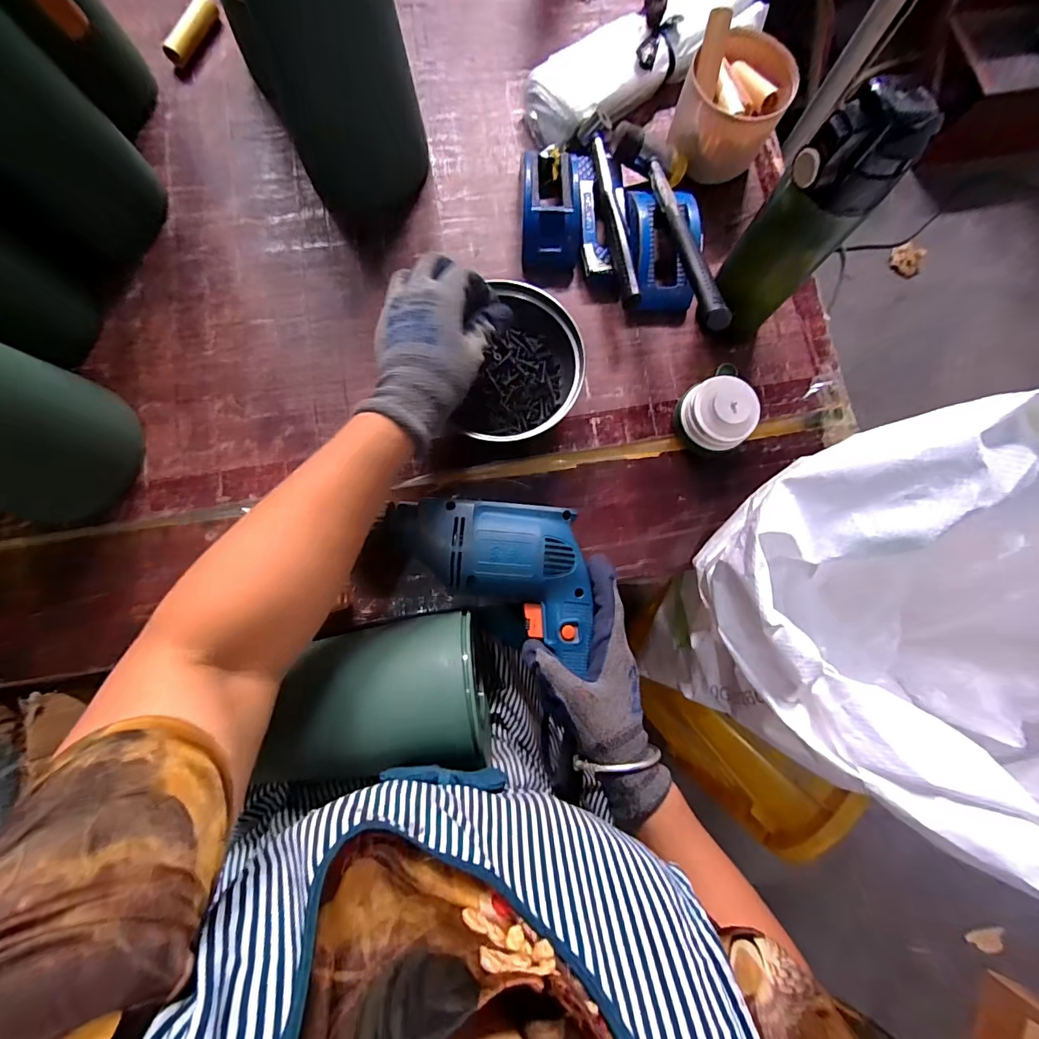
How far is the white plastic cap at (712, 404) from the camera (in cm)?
45.5
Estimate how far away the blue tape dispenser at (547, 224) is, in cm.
48.5
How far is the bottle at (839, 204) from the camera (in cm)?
39.0
